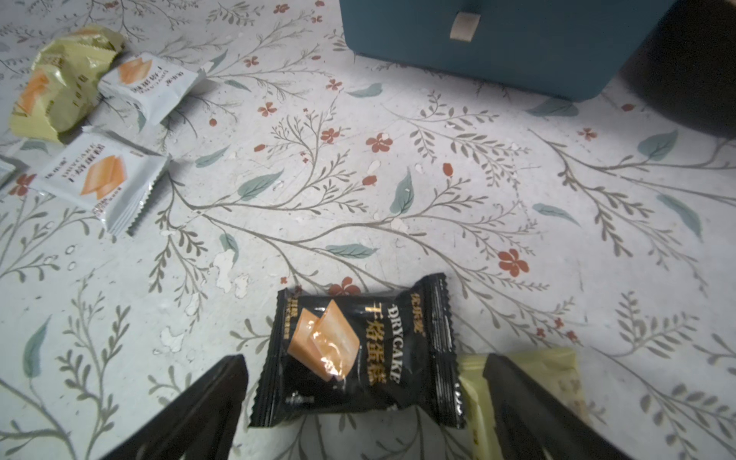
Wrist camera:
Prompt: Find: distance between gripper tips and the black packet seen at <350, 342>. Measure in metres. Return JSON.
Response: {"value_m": 0.015}

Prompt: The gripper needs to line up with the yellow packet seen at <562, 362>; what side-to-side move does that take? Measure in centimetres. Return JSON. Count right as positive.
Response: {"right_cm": 7.9}

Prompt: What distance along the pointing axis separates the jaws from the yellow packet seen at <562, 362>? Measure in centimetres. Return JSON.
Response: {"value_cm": 0.8}

